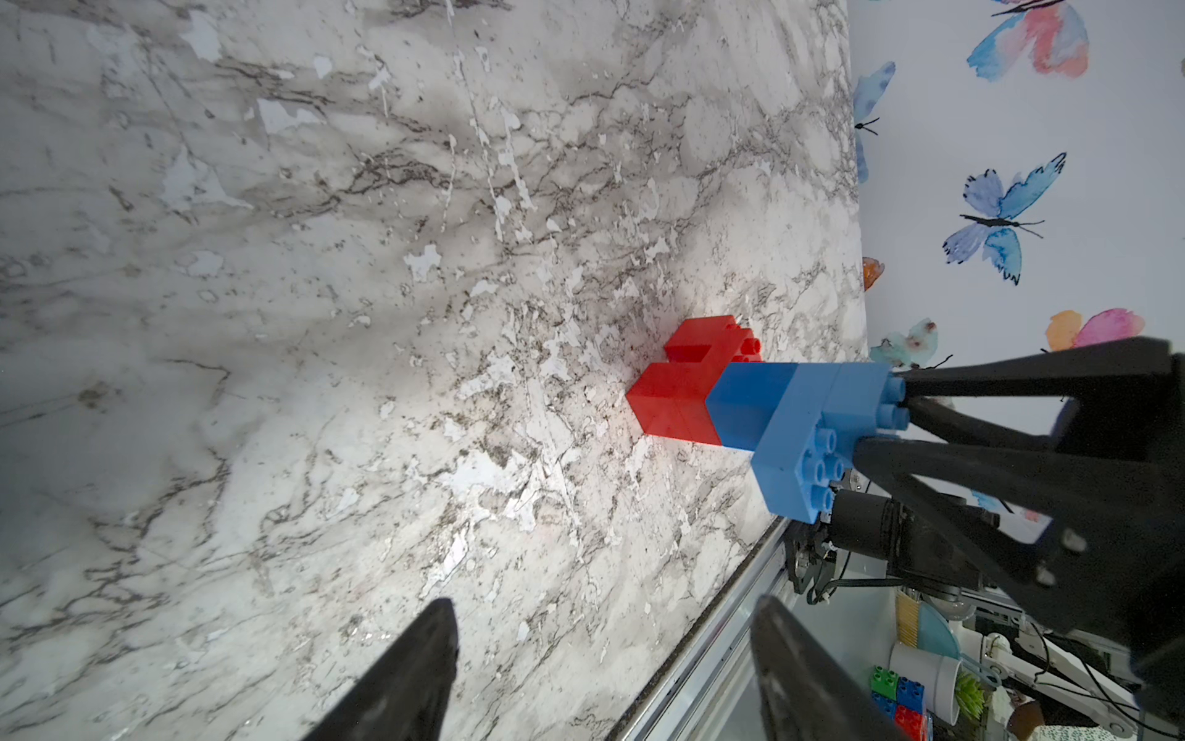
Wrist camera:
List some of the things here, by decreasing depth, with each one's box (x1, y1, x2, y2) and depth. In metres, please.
1. white cylindrical container: [889, 642, 961, 726]; 0.660 m
2. green blue toy block: [870, 666, 899, 703]; 0.651 m
3. green blue toy block: [896, 677, 925, 714]; 0.631 m

